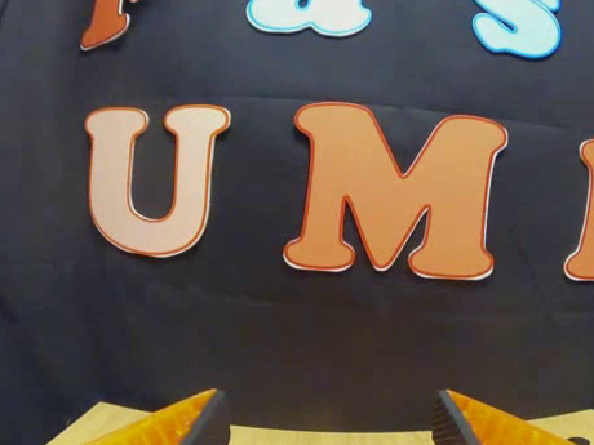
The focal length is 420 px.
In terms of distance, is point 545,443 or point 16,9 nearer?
point 545,443

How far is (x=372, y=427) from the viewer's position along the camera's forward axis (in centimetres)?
75.1

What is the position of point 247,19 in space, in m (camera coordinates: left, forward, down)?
(0.104, 0.708, -0.443)

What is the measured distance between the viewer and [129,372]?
76.7 cm

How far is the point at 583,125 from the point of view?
0.663 meters

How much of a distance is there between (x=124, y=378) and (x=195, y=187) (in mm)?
485

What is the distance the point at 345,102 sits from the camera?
694 millimetres

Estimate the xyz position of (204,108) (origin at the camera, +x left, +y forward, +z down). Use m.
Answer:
(0.170, 0.713, -0.233)

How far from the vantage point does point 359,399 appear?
0.744 meters

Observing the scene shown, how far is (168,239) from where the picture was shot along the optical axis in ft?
2.423

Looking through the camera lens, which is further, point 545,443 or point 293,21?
point 293,21

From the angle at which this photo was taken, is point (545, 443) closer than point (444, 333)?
Yes

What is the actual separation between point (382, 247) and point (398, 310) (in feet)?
0.456

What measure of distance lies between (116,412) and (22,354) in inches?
11.07

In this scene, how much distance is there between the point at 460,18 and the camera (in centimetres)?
66.8

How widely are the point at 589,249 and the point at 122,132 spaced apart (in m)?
0.959

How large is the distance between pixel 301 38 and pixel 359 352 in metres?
0.677

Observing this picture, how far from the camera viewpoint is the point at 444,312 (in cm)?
71.4

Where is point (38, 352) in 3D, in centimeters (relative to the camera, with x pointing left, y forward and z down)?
(60.6, 77.9, 33.9)

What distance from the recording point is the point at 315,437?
2.389 feet

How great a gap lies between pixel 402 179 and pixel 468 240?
17.3 cm
